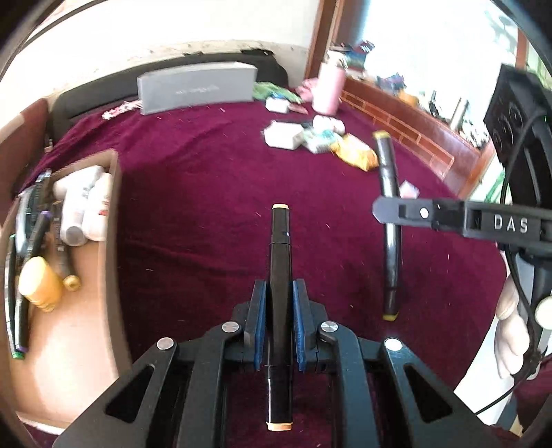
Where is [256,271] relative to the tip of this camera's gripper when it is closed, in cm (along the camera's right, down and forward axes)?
(-1.6, -0.4, 3.6)

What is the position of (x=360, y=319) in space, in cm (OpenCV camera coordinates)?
(6.7, 6.9, 14.9)

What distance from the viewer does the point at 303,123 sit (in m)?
0.376

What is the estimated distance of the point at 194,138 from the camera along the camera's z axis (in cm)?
30.0

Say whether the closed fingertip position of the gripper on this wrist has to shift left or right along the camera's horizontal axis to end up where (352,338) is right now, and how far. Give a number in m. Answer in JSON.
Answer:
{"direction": "right", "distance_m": 0.029}

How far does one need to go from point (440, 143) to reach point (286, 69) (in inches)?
55.08

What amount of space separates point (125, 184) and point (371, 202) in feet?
1.037

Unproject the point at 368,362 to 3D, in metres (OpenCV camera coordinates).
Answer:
(0.034, 0.048, 0.063)

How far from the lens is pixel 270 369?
0.284 ft

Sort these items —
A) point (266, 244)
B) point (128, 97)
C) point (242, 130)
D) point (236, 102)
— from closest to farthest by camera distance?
point (266, 244)
point (242, 130)
point (236, 102)
point (128, 97)

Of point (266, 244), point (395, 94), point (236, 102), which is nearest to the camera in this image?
point (266, 244)

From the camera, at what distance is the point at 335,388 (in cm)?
5.2

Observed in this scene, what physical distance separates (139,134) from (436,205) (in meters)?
0.438

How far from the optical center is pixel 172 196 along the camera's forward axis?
20.9 cm

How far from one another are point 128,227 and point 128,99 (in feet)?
4.521

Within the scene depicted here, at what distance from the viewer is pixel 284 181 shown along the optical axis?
25.3 cm

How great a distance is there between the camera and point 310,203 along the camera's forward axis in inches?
9.15

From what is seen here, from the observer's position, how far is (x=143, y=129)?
0.313 m

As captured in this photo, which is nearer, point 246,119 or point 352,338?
point 352,338

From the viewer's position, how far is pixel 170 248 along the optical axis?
0.167 meters

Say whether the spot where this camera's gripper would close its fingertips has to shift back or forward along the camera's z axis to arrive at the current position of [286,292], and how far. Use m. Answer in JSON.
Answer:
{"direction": "back", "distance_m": 0.019}

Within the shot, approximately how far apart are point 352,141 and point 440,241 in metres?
0.211

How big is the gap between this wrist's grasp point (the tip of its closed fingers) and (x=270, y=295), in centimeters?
2.0

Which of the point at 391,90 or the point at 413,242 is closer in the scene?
the point at 413,242

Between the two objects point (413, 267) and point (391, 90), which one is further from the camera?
point (391, 90)

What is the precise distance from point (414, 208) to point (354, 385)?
115 mm

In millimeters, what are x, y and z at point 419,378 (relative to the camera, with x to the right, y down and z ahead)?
(48, 49, 46)
